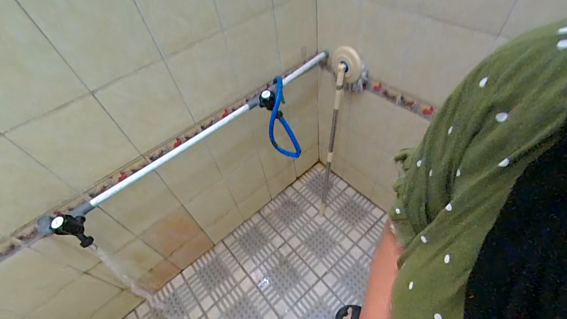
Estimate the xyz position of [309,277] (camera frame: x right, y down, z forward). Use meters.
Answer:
(0.126, 0.566, 1.288)

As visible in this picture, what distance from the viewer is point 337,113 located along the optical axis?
1.120 m

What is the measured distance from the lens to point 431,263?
22.5 centimetres

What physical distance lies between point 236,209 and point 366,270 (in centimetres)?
70.9

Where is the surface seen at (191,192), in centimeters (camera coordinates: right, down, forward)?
(-39.1, 13.8, 114.8)

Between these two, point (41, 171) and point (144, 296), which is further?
point (144, 296)

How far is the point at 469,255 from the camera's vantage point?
189mm

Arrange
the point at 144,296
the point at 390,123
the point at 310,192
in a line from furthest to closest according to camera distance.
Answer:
1. the point at 310,192
2. the point at 144,296
3. the point at 390,123

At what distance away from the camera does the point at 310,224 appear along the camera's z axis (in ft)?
4.795

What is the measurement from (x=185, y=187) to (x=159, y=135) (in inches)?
11.76

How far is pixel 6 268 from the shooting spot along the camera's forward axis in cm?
78.3

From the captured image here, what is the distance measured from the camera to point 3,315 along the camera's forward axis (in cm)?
85.5

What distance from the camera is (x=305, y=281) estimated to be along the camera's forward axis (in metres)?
1.279

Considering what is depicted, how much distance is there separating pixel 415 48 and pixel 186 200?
102.6 cm

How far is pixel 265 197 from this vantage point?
1.507 meters

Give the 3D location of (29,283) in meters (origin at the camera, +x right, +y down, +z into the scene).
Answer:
(-0.813, 0.397, 0.864)

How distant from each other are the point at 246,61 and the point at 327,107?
509mm

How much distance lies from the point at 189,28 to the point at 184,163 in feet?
1.538

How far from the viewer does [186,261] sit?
134.4 cm

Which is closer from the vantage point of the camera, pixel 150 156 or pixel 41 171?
pixel 41 171

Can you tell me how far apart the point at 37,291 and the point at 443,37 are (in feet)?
4.979

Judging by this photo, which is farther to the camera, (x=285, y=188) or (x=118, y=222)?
(x=285, y=188)

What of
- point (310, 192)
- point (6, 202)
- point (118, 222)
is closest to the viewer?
point (6, 202)
